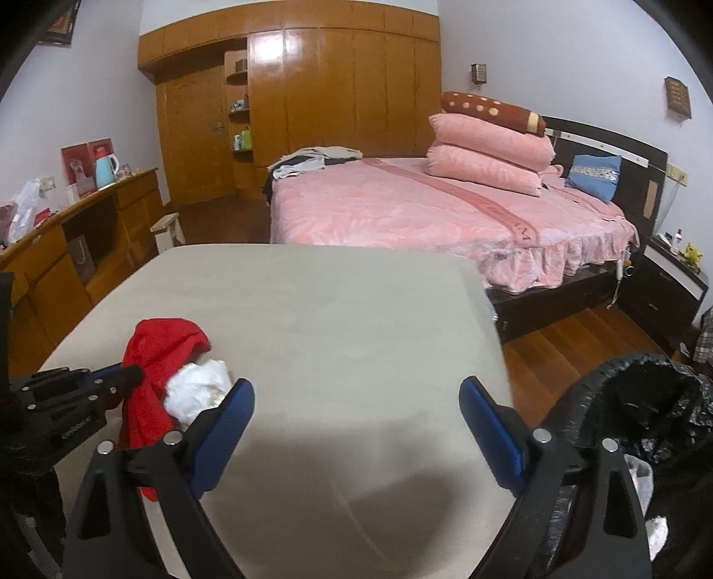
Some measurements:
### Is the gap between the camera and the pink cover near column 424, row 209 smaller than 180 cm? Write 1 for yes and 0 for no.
1

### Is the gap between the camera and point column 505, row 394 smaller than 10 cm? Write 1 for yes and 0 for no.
0

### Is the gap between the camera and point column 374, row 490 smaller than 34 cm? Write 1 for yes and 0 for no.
1

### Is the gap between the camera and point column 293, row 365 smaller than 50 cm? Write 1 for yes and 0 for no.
1

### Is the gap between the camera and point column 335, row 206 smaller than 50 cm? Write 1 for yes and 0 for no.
0

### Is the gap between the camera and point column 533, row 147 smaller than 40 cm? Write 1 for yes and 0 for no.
0

